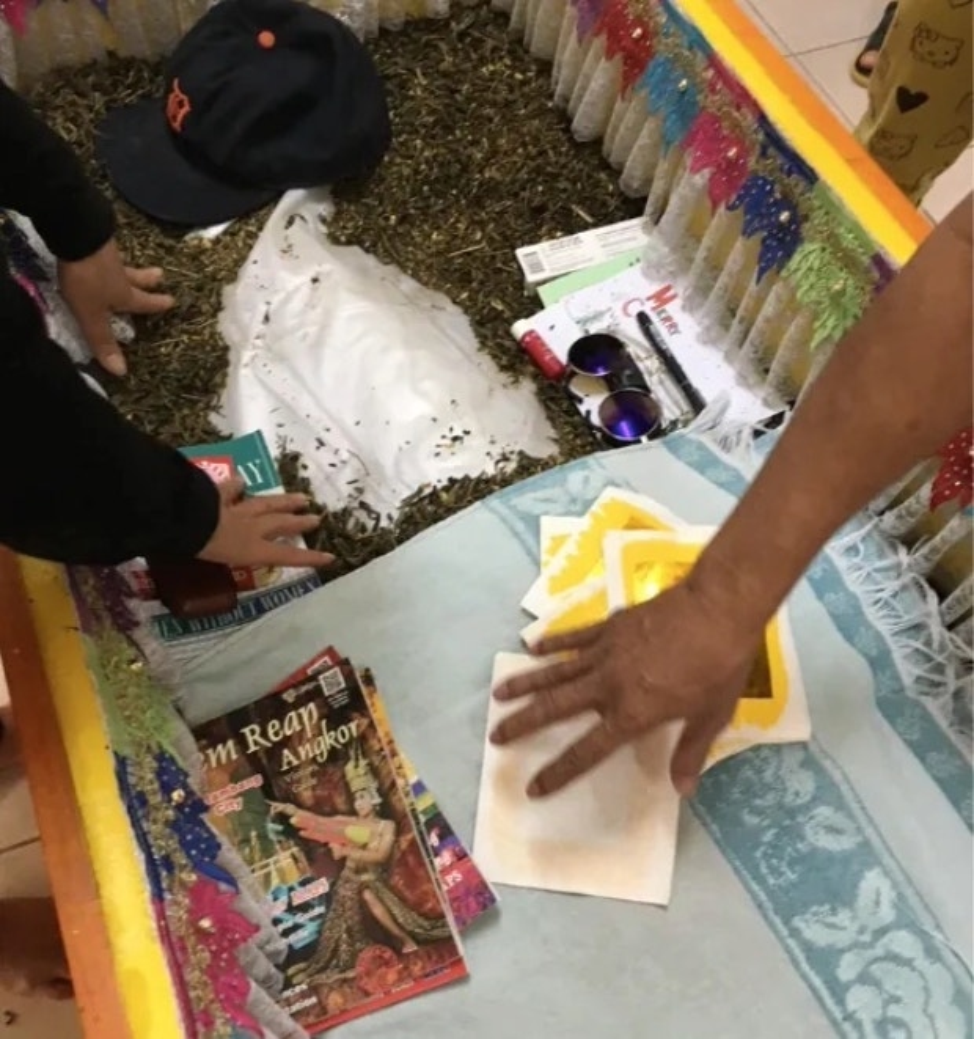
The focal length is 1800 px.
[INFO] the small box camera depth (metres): 1.60
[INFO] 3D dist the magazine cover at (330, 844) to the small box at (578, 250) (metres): 0.61
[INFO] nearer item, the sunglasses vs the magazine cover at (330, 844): magazine cover
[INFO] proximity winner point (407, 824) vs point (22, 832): point (407, 824)
